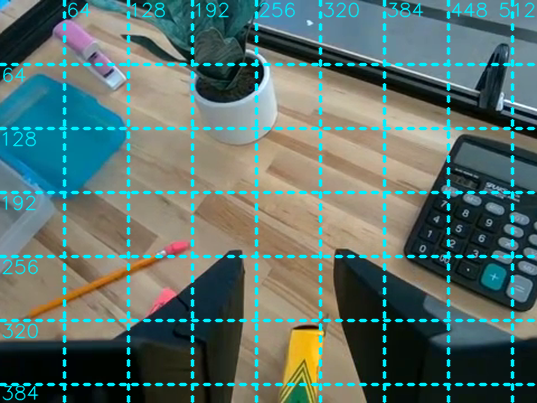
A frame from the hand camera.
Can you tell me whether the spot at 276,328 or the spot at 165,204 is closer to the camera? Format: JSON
{"result": "spot at 276,328"}
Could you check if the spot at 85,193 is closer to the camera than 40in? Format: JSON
{"result": true}
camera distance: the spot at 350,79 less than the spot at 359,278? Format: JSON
{"result": false}
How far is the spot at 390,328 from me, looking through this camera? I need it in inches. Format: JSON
{"result_in": 2.8}
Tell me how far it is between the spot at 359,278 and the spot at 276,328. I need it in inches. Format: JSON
{"result_in": 11.5}
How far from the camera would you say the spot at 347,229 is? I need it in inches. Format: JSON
{"result_in": 15.5}
